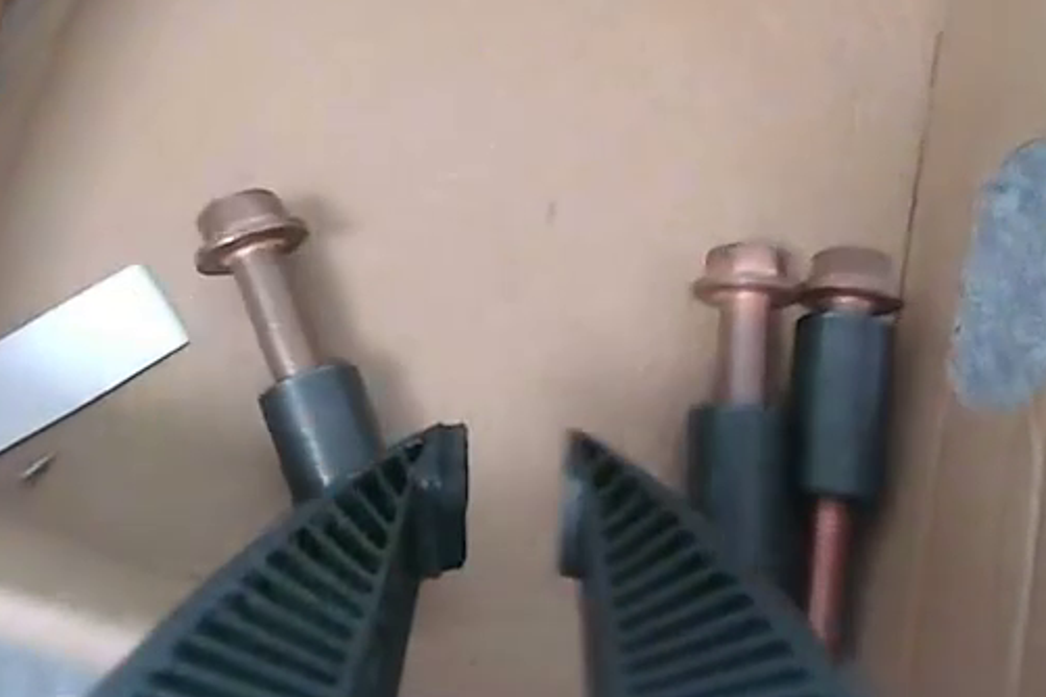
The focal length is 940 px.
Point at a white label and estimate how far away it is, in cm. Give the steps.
Position in the image: (34, 372)
Edges: (5, 336), (55, 423)
Size in pixels = sqrt((55 - 5)^2 + (423 - 336)^2) = 100 px
True size: about 1.8 cm
Depth = focal length * true size / size in pixels = 940 * 1.8 / 100 = 16.9 cm
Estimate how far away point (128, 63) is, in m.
0.184
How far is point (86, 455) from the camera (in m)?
0.168
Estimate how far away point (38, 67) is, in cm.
18.0
